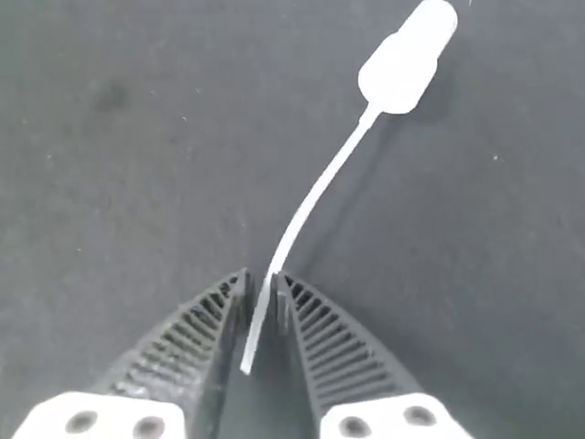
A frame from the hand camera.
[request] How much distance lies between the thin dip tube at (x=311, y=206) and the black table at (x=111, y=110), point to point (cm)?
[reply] ~8 cm
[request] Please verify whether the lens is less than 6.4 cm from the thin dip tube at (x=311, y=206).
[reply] Nope
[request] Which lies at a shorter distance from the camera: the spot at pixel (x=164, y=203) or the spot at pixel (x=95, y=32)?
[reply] The spot at pixel (x=164, y=203)
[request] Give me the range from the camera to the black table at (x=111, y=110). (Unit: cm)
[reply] ~15 cm
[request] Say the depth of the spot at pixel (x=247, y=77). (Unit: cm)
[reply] ~15 cm
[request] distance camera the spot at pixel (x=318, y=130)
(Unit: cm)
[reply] ~15 cm
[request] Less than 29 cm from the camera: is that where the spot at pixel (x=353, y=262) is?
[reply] Yep
